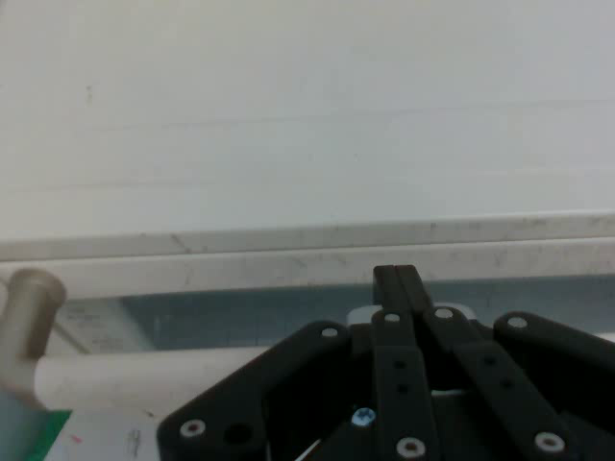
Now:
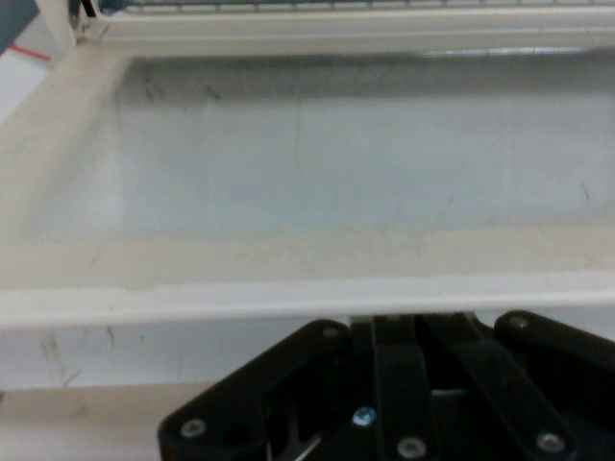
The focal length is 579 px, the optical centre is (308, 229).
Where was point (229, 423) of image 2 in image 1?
on the gripper
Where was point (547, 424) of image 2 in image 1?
on the gripper
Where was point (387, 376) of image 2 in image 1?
on the gripper
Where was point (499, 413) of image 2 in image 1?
on the gripper
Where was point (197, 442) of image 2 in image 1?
on the gripper
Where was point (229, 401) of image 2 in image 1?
on the gripper
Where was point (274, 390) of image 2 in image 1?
on the gripper
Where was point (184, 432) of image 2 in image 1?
on the gripper
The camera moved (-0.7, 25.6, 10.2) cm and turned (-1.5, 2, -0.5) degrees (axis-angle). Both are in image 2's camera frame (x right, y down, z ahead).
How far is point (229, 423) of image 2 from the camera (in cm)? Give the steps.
In image 1: it moves with the camera, so can't triangulate
Depth by eye ≈ 10.7 cm
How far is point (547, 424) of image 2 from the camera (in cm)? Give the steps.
In image 1: it moves with the camera, so can't triangulate
Depth by eye ≈ 9.7 cm
